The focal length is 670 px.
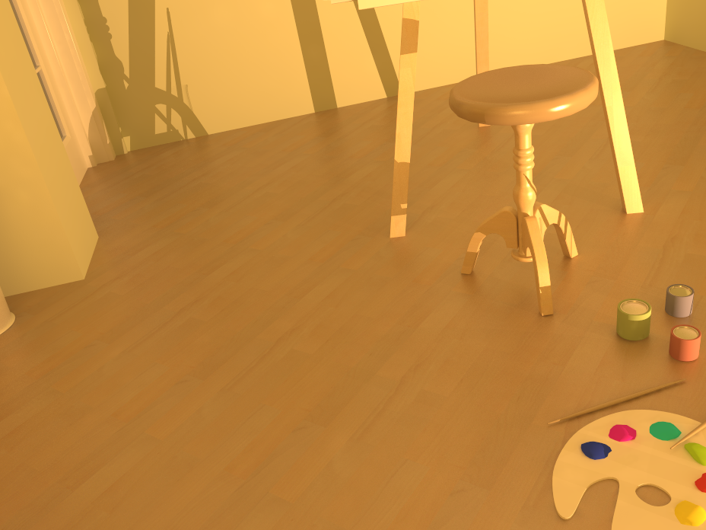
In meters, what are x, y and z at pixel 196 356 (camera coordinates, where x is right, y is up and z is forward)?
(-0.42, -0.25, 1.80)

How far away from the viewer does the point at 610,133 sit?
2.05m

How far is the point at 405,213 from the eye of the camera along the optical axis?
7.20 ft

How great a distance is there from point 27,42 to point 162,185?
2.76 ft

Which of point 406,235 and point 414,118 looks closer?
point 406,235

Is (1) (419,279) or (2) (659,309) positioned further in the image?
(1) (419,279)

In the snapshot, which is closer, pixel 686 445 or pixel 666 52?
pixel 686 445

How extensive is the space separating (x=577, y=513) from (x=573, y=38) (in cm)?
310

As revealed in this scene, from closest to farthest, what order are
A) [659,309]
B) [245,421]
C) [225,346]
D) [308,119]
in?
[245,421] < [659,309] < [225,346] < [308,119]

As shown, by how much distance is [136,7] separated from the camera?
10.6ft

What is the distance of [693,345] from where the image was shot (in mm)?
1476

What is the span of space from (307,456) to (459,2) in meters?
2.78

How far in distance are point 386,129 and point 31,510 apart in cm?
227

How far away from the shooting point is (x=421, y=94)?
359 cm

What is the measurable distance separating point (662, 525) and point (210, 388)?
1.03m

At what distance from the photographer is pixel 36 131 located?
2161 millimetres

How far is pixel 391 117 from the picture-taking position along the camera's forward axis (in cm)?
333

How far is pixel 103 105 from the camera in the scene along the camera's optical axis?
11.0 feet

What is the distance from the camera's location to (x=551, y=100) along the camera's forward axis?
1479mm

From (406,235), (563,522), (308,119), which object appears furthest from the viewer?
(308,119)

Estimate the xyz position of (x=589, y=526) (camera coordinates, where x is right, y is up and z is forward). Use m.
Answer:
(0.41, -0.45, 1.18)

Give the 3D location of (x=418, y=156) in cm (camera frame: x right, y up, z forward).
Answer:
(27, 45, 282)

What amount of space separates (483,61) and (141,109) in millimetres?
1747
